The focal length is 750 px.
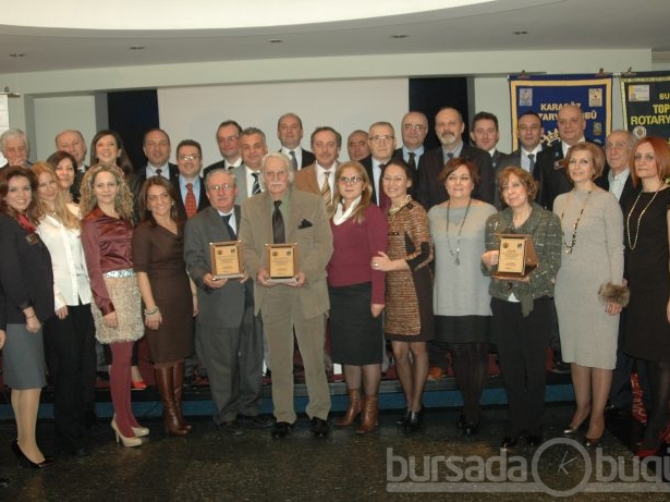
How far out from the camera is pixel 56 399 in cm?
468

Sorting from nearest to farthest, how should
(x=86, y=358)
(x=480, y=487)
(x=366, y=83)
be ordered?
(x=480, y=487)
(x=86, y=358)
(x=366, y=83)

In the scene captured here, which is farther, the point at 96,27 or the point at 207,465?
the point at 96,27

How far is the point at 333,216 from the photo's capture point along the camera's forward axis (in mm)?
4996

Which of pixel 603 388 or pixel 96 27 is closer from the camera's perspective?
pixel 603 388

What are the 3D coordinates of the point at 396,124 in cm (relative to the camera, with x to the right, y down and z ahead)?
(82, -170, 1008)

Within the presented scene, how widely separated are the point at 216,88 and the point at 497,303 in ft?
21.5

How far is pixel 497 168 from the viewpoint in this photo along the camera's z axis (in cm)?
594

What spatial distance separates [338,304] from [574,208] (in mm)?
1605

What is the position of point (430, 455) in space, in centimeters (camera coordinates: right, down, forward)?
(58, 124, 454)

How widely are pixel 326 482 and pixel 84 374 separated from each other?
6.04ft

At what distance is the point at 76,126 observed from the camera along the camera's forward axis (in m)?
10.5

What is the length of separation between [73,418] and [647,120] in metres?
6.49

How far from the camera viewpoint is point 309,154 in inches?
251

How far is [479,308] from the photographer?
4.74 metres

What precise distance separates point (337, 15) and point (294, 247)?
3.51m

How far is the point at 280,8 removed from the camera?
743cm

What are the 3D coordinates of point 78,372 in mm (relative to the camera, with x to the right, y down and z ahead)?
(-1600, 763, 4675)

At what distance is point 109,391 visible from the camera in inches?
219

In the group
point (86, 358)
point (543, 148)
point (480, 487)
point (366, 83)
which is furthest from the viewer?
point (366, 83)

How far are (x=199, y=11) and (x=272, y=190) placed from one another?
341 cm

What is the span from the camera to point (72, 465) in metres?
4.59

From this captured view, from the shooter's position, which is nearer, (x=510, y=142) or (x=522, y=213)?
(x=522, y=213)
